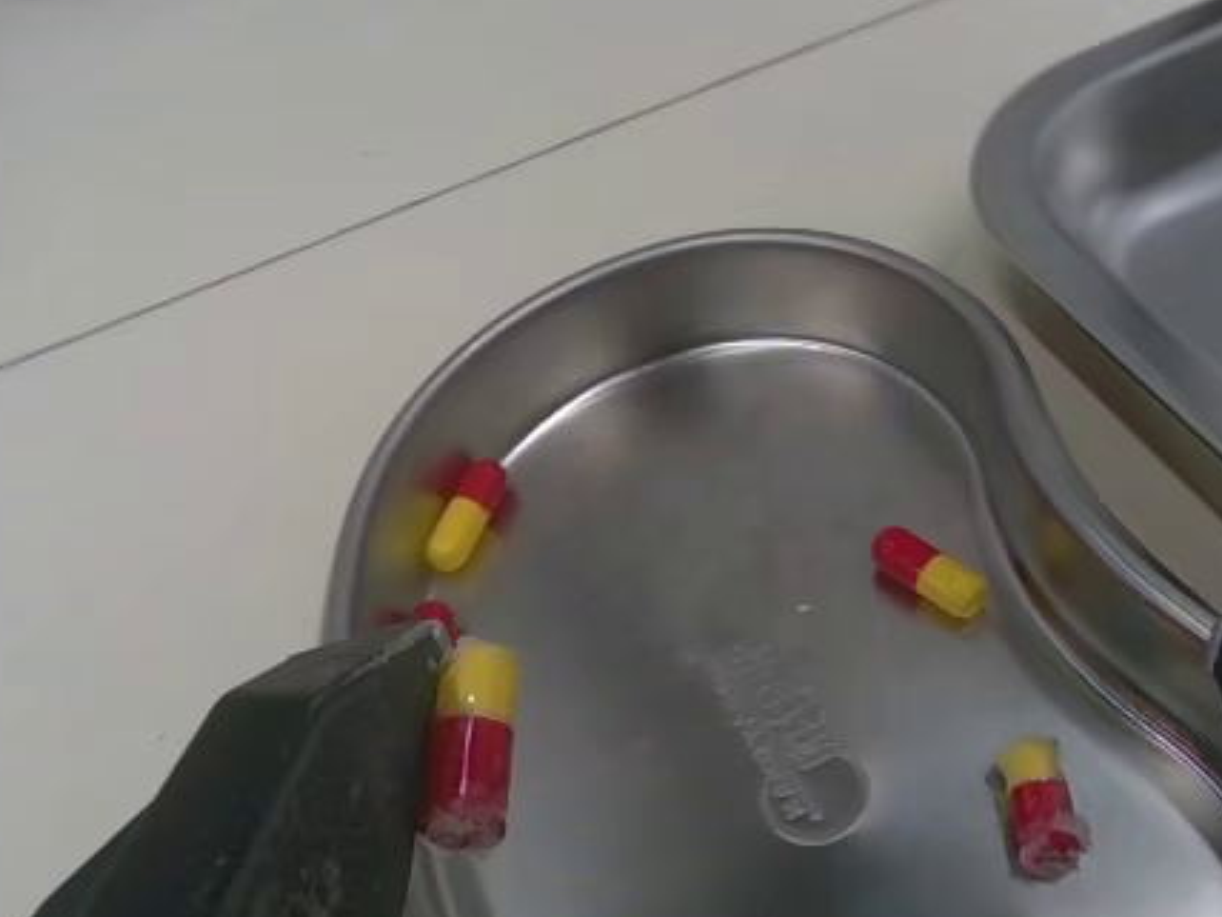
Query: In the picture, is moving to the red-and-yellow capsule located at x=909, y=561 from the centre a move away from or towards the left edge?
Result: away from
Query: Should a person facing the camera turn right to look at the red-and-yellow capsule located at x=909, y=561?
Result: no
